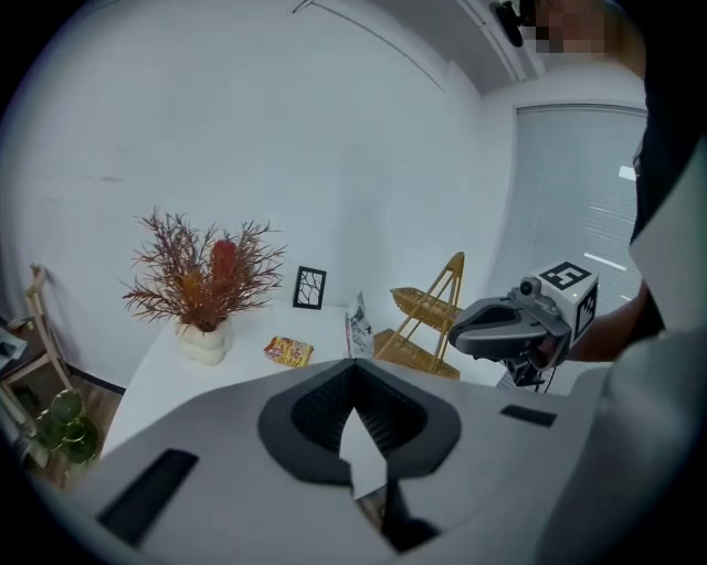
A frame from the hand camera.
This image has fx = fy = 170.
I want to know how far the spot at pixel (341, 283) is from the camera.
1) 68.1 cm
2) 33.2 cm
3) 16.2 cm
1) 68.1 cm
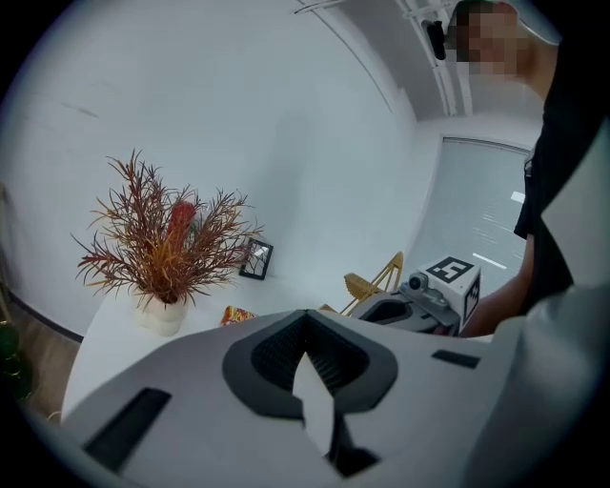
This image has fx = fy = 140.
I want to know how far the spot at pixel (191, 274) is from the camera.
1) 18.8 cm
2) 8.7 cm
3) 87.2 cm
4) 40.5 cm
1) 18.8 cm
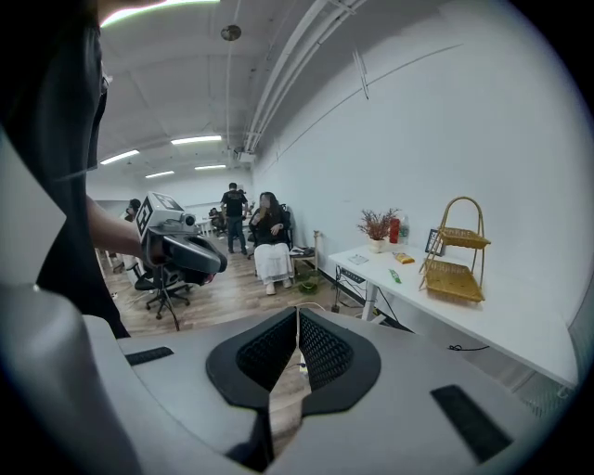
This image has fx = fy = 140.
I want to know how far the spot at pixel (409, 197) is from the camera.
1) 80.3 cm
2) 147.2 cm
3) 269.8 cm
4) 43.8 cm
1) 80.3 cm
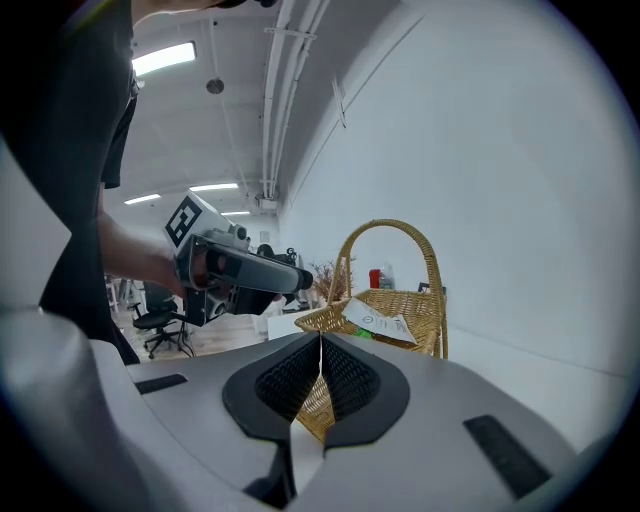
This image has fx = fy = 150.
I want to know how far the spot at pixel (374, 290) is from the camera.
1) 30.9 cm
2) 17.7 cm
1) 30.9 cm
